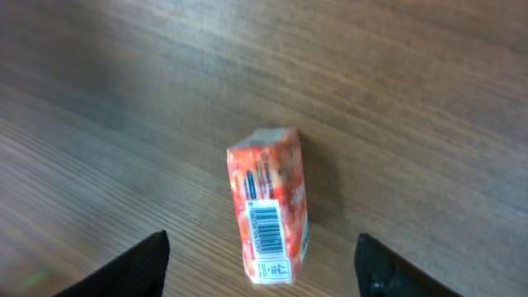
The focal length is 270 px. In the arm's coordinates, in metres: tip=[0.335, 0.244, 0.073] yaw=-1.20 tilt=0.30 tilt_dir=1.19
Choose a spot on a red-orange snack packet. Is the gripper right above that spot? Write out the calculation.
Red-orange snack packet: at (265, 160)
Going straight down, the gripper lands at: (276, 207)
Error right in the picture ≈ -0.005 m
Error up in the picture ≈ 0.023 m
Picture right, in the arm's axes = (cos(yaw), sin(yaw)) = (cos(-1.20), sin(-1.20)) = (0.362, -0.932)
Picture up, in the arm's axes = (-sin(yaw), cos(yaw)) = (0.932, 0.362)
Move = error right * picture right + error up * picture up = -0.005 * (0.362, -0.932) + 0.023 * (0.932, 0.362) = (0.020, 0.013) m
Target = tip + move = (0.335, 0.244) + (0.020, 0.013) = (0.355, 0.257) m
Distance to move = sqrt(0.020^2 + 0.013^2) = 0.024 m
Lined up (within 0.02 m)? 0.024 >= 0.02, so no
